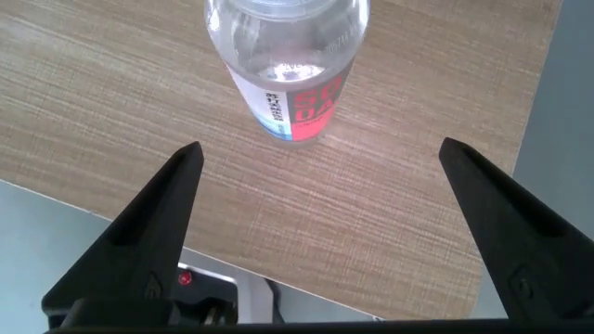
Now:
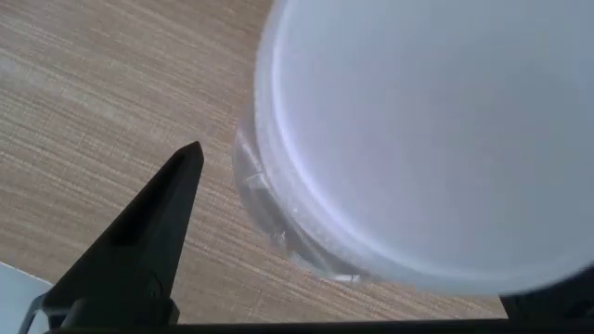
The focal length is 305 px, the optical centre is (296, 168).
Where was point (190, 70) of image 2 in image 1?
[187, 27]
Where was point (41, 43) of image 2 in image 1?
[60, 14]
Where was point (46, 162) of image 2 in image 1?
[74, 113]
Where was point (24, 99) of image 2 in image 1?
[51, 63]
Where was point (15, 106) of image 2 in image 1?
[44, 69]
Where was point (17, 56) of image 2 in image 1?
[41, 27]
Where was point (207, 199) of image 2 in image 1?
[209, 133]
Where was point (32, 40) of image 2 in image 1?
[52, 13]
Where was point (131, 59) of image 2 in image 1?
[136, 22]
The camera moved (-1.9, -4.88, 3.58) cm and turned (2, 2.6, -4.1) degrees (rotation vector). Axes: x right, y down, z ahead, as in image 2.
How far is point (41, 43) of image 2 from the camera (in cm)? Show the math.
Same point in image 1: (60, 14)
Lens distortion: small
With the camera's turn undone = (60, 14) rotated by (-2, -2.6, 4.1) degrees = (53, 5)
Disparity in y = 5 − 43 = -38 px
Pixels from centre = 5 − 168 = -163 px
Depth = (focal length × move down − pixels from centre × move ahead) / disparity = (305 × (-4.88) − (-163) × 3.58) / (-38) = (-1488.4 − (-583.54)) / (-38) = -904.86 / (-38) = 23.8 cm
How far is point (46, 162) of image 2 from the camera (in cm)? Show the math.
Same point in image 1: (74, 113)
Lens distortion: small
With the camera's turn undone = (74, 113) rotated by (-2, -2.6, 4.1) degrees = (58, 106)
Disparity in y = 106 − 162 = -56 px
Pixels from centre = 106 − 168 = -62 px
Depth = (focal length × move down − pixels from centre × move ahead) / disparity = (305 × (-4.88) − (-62) × 3.58) / (-56) = (-1488.4 − (-221.96)) / (-56) = -1266.44 / (-56) = 22.6 cm
